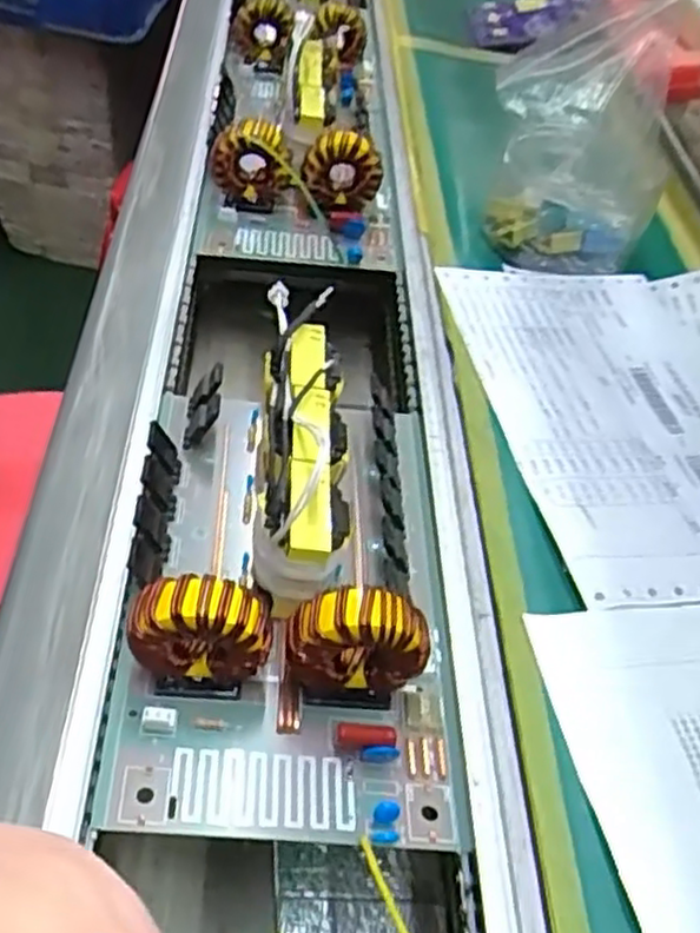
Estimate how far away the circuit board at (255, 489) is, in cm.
34.0
